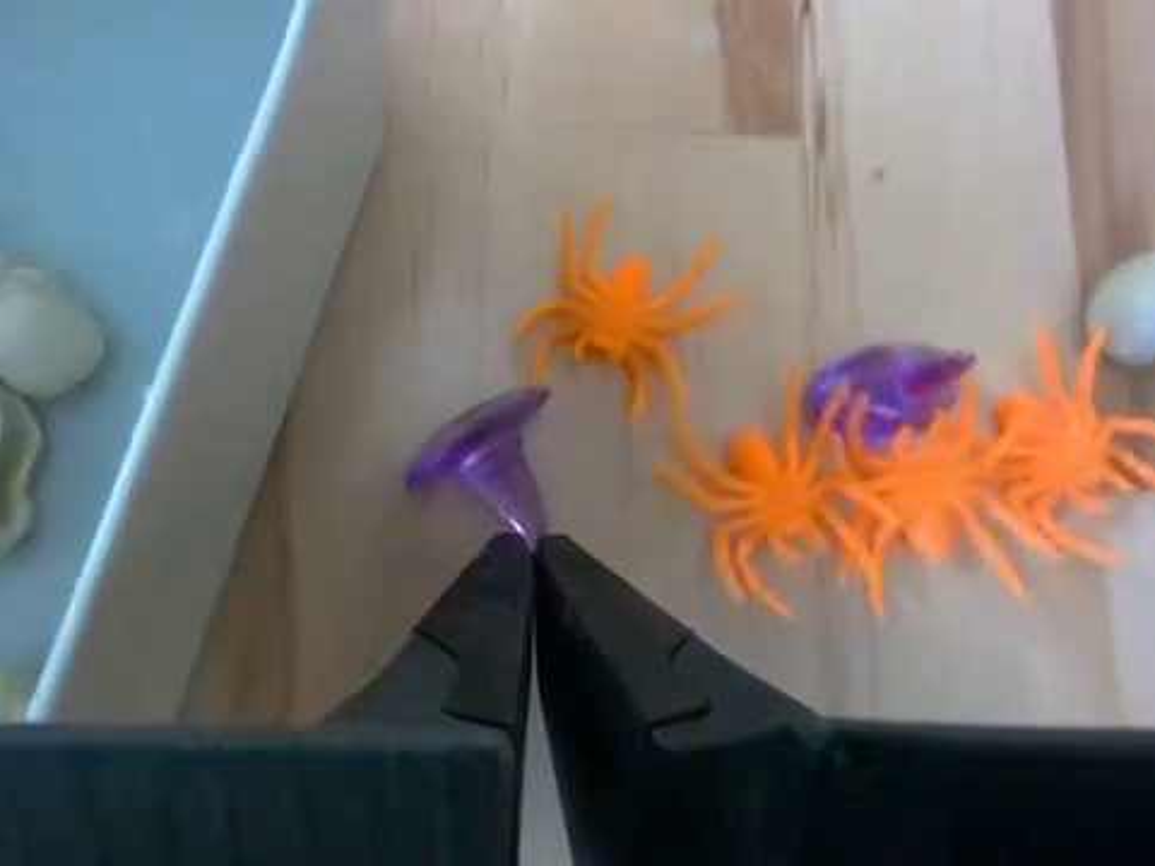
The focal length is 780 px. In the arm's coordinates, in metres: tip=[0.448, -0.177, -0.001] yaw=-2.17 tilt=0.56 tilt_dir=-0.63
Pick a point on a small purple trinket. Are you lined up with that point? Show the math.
Small purple trinket: pixel (484, 451)
Where the gripper would land: (533, 576)
Error right in the image ≈ -0.007 m
Error up in the image ≈ 0.018 m
Image right, in the arm's axes = (cos(yaw), sin(yaw)) = (cos(-2.17), sin(-2.17)) = (-0.564, -0.826)
Image up, in the arm's axes = (-sin(yaw), cos(yaw)) = (0.826, -0.564)
Move = error right × image right + error up × image up = -0.007 × (-0.564, -0.826) + 0.018 × (0.826, -0.564) = (0.019, -0.004) m
Target = tip + move = (0.448, -0.177) + (0.019, -0.004) = (0.467, -0.181) m
Distance to move = √(0.019² + (-0.004)²) = 0.019 m
Lined up (within 0.02 m)? 0.019 < 0.02, so yes
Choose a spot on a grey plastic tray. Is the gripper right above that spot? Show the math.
Grey plastic tray: pixel (208, 410)
Where the gripper would land: (533, 576)
Error right in the image ≈ -0.035 m
Error up in the image ≈ 0.014 m
Image right, in the arm's axes = (cos(yaw), sin(yaw)) = (cos(-2.17), sin(-2.17)) = (-0.564, -0.826)
Image up, in the arm's axes = (-sin(yaw), cos(yaw)) = (0.826, -0.564)
Move = error right × image right + error up × image up = -0.035 × (-0.564, -0.826) + 0.014 × (0.826, -0.564) = (0.031, 0.021) m
Target = tip + move = (0.448, -0.177) + (0.031, 0.021) = (0.479, -0.156) m
Distance to move = √(0.031² + 0.021²) = 0.037 m
Lined up (within 0.02 m)? 0.037 ≥ 0.02, so no
